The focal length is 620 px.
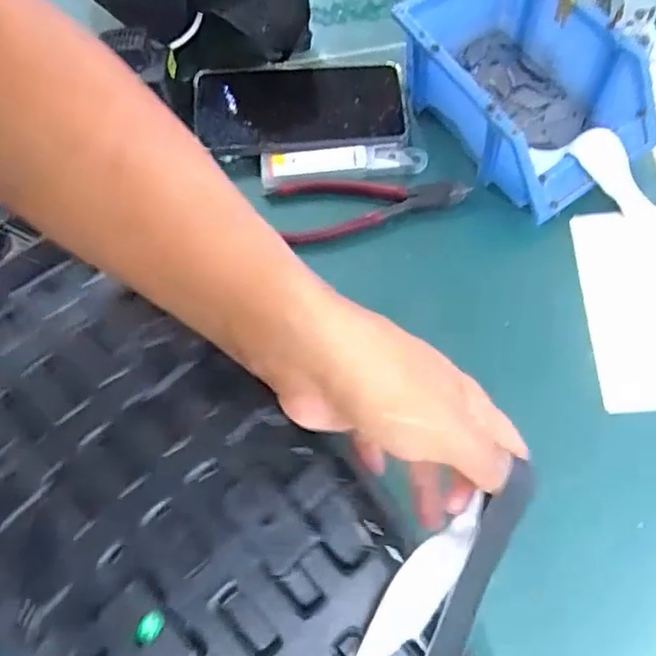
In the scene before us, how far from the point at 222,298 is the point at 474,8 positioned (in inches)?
15.41

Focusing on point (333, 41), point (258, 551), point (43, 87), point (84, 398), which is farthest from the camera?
point (333, 41)

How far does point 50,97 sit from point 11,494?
0.21 metres

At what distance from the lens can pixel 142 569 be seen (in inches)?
12.56

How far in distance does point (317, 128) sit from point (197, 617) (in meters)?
0.36

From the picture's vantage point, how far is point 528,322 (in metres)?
0.42

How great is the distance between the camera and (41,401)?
356 millimetres

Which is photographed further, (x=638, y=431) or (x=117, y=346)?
(x=638, y=431)

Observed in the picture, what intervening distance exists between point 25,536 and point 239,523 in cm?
11.1

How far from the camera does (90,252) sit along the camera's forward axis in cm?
26.8

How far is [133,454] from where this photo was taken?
1.108ft

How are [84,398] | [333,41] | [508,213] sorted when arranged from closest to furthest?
[84,398] → [508,213] → [333,41]

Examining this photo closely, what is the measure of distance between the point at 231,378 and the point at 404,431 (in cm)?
13.6

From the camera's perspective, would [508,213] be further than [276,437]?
Yes

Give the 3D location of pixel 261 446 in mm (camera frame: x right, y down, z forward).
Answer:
(-34, 62, 329)

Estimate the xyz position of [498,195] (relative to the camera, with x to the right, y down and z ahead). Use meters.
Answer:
(0.132, -0.102, 0.466)

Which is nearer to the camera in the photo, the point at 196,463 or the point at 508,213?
the point at 196,463

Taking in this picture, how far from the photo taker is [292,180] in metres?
0.48

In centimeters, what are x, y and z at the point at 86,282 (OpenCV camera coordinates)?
(-13.9, -2.7, 37.0)

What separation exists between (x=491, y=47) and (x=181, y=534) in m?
0.46

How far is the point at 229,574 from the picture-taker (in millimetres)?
314

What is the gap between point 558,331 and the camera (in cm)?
41.7

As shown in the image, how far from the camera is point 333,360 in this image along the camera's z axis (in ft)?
0.74
